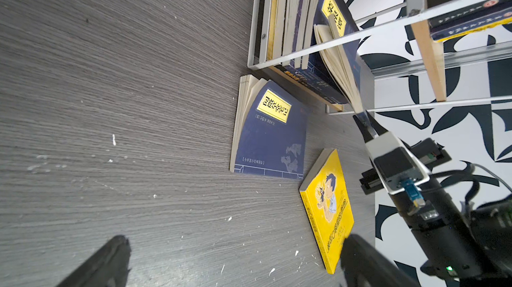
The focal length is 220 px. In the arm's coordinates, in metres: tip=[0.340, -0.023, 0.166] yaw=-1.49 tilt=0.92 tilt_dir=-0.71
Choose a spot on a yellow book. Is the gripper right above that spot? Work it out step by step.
Yellow book: pixel (322, 189)
Spot straight below the gripper: (118, 199)
Error right in the picture ≈ 0.389 m
Error up in the picture ≈ -0.032 m, after correcting for the viewing angle (in raw pixels, the point is above the landing spot)
Picture right, in the arm's axes = (cos(yaw), sin(yaw)) = (cos(-1.49), sin(-1.49)) = (0.081, -0.997)
Picture up, in the arm's axes = (-sin(yaw), cos(yaw)) = (0.997, 0.081)
Move = error right * picture right + error up * picture up = 0.389 * (0.081, -0.997) + (-0.032) * (0.997, 0.081) = (0.000, -0.390) m
Goal = tip + move = (0.340, -0.023) + (0.000, -0.390) = (0.340, -0.413) m
Distance to move = sqrt(0.000^2 + (-0.390)^2) = 0.390 m
Lined up (within 0.02 m)? 0.390 >= 0.02, so no
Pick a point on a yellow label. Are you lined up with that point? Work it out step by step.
Yellow label: pixel (273, 105)
Spot straight below the gripper: (118, 199)
Error right in the picture ≈ 0.206 m
Error up in the picture ≈ 0.107 m
Picture right, in the arm's axes = (cos(yaw), sin(yaw)) = (cos(-1.49), sin(-1.49)) = (0.081, -0.997)
Picture up, in the arm's axes = (-sin(yaw), cos(yaw)) = (0.997, 0.081)
Move = error right * picture right + error up * picture up = 0.206 * (0.081, -0.997) + 0.107 * (0.997, 0.081) = (0.123, -0.197) m
Goal = tip + move = (0.340, -0.023) + (0.123, -0.197) = (0.463, -0.220) m
Distance to move = sqrt(0.123^2 + (-0.197)^2) = 0.232 m
Lined up (within 0.02 m)? 0.232 >= 0.02, so no
